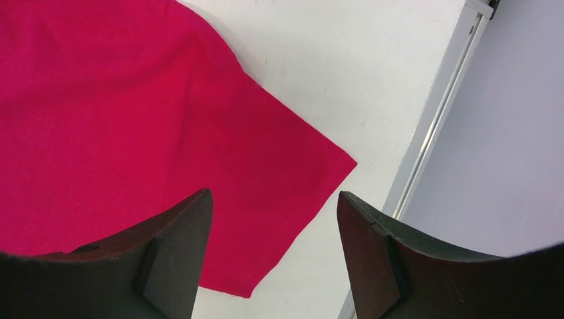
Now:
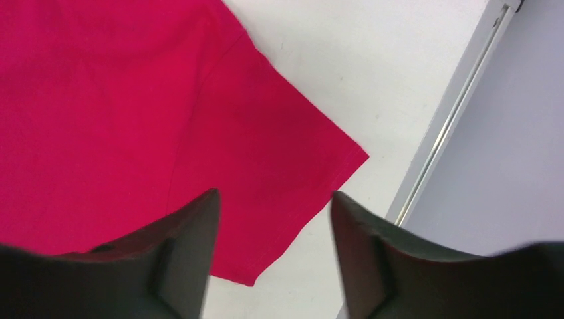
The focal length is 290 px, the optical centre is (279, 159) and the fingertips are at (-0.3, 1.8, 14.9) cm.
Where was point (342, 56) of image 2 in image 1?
[325, 69]
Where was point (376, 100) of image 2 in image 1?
[361, 109]
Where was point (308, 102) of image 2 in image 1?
[295, 115]
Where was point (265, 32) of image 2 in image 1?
[250, 48]
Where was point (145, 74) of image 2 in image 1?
[136, 97]
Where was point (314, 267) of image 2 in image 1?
[309, 275]
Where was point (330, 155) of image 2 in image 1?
[319, 164]
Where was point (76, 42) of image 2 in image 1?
[71, 71]
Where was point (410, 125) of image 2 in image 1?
[396, 132]
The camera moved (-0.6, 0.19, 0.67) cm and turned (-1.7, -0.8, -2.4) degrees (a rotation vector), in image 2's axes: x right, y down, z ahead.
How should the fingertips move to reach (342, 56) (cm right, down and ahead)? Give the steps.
In image 1: (325, 69)
Lens distortion: small
With the camera's turn undone = (325, 69) rotated by (1.7, 0.8, 2.4) degrees = (334, 61)
Parallax in x = 334 - 342 = -8 px, too small to triangulate
Estimated depth ≈ 24.7 cm
Right of the camera = (x - centre x) · depth / focal length = (342 - 279) · 24.7 / 290 = 5.4 cm
Down from the camera = (y - centre y) · depth / focal length = (56 - 159) · 24.7 / 290 = -8.8 cm
Offset = (right, down, depth) - fingertips = (5.4, -8.8, 24.7) - (-0.3, 1.8, 14.9) = (5.7, -10.6, 9.8) cm
Is that point where the fingertips would close? no
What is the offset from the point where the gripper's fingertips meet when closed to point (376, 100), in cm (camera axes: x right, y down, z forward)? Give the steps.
In image 1: (361, 109)
Lens distortion: small
With the camera's turn undone = (361, 109) rotated by (1.7, 0.8, 2.4) degrees = (368, 103)
Parallax in x = 368 - 376 = -8 px, too small to triangulate
Estimated depth ≈ 27.2 cm
Right of the camera = (x - centre x) · depth / focal length = (376 - 279) · 27.2 / 290 = 9.1 cm
Down from the camera = (y - centre y) · depth / focal length = (100 - 159) · 27.2 / 290 = -5.5 cm
Offset = (right, down, depth) - fingertips = (9.1, -5.5, 27.2) - (-0.3, 1.8, 14.9) = (9.4, -7.3, 12.3) cm
Is that point where the fingertips would close? no
